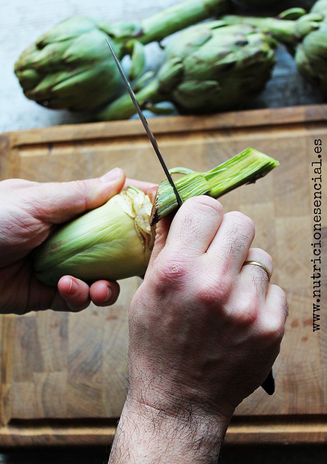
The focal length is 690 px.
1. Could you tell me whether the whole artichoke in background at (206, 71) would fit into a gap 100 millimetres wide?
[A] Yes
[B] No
[A] Yes
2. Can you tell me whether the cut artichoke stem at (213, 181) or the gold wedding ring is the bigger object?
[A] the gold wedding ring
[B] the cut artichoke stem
[B] the cut artichoke stem
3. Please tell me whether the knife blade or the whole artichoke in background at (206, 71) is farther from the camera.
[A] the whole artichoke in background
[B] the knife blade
[A] the whole artichoke in background
